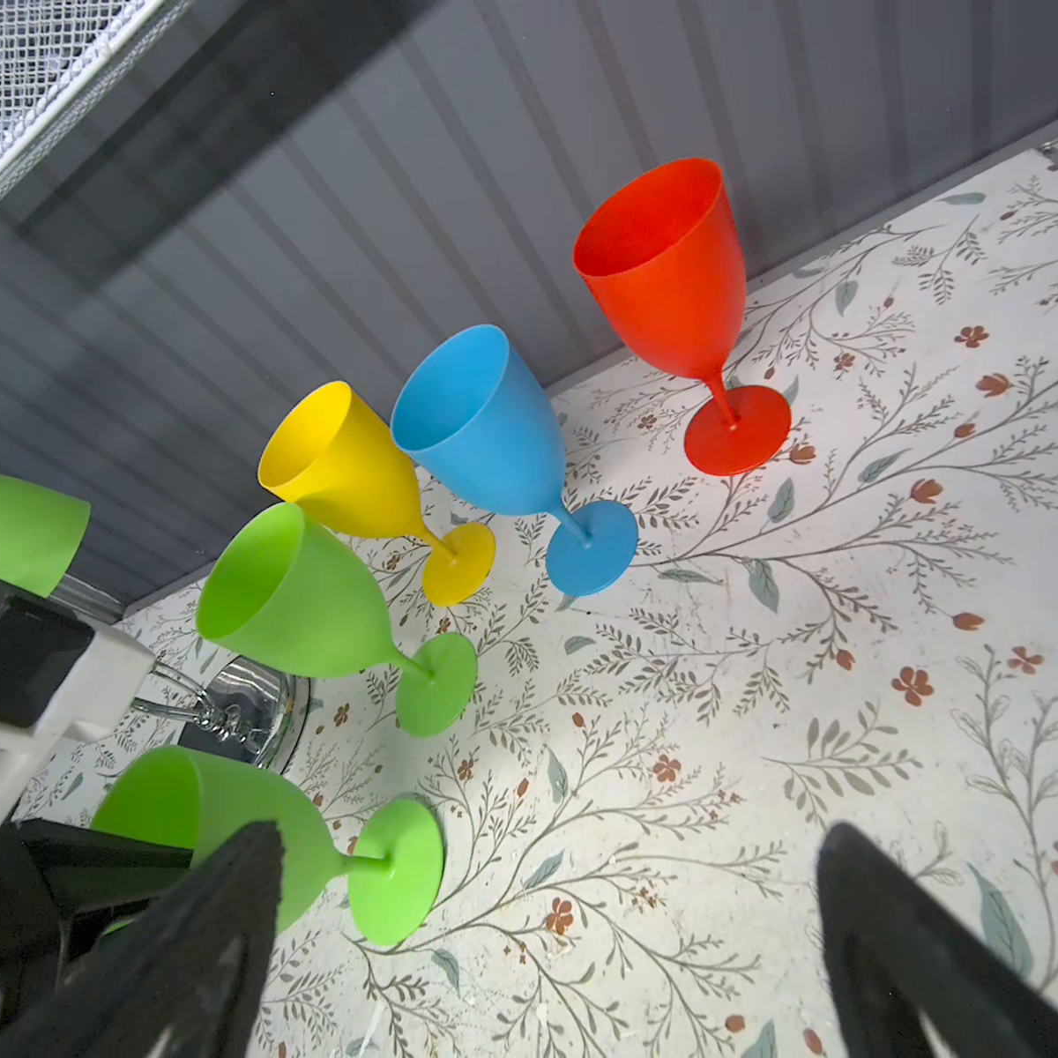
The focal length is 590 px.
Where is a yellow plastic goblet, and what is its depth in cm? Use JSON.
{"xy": [335, 465], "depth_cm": 36.8}
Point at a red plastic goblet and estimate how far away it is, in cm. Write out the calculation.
Location: (664, 214)
Edge pixels: (636, 179), (722, 475)
Apparent size = √((722 - 636)² + (475 - 179)²) = 308 px
True size ≈ 18.4 cm
Depth = focal length · true size / apparent size = 590 · 18.4 / 308 = 35.2 cm
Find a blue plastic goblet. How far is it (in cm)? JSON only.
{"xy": [476, 428], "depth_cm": 29.7}
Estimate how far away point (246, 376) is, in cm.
58.5
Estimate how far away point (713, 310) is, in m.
0.31
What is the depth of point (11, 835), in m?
0.20
